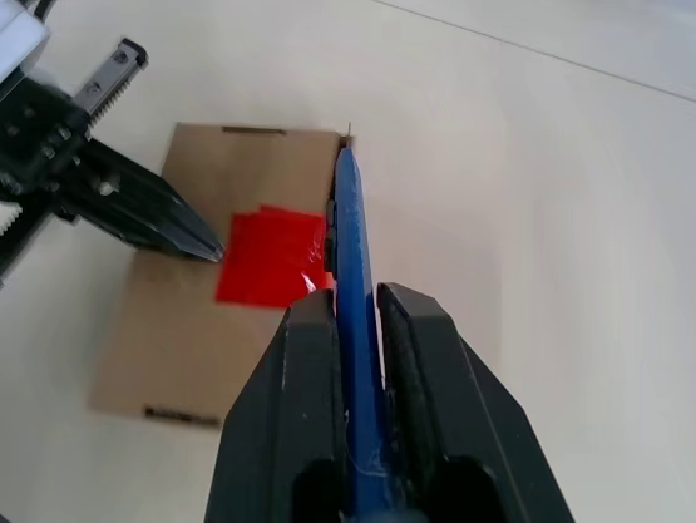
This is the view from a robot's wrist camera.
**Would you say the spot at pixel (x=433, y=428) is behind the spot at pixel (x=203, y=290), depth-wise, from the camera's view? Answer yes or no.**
no

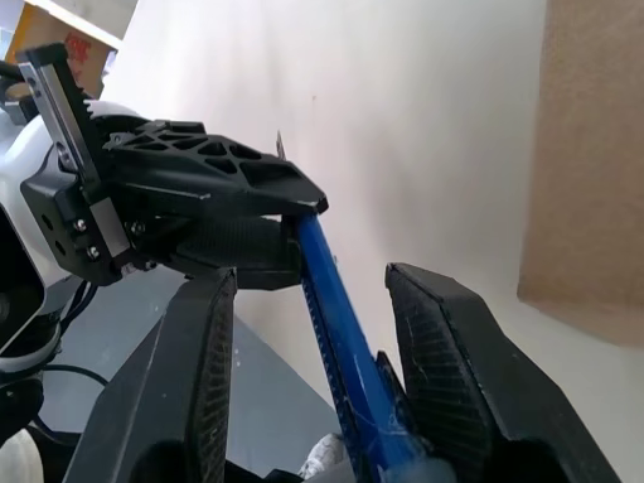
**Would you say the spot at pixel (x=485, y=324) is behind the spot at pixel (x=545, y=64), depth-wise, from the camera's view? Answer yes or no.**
no

